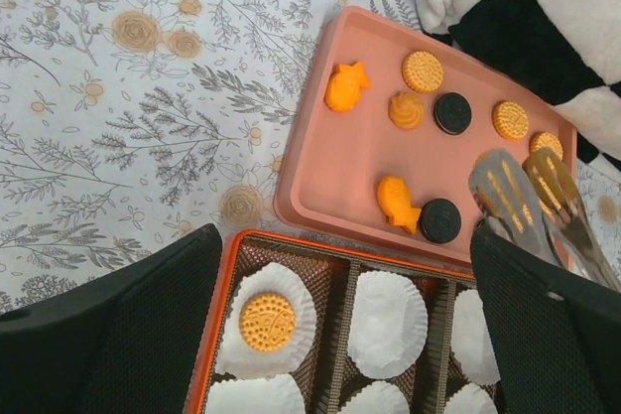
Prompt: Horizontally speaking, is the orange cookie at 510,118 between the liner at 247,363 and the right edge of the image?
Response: yes

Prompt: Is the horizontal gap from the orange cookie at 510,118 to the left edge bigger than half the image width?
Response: yes

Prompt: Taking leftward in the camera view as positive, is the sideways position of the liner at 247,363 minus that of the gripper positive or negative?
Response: positive

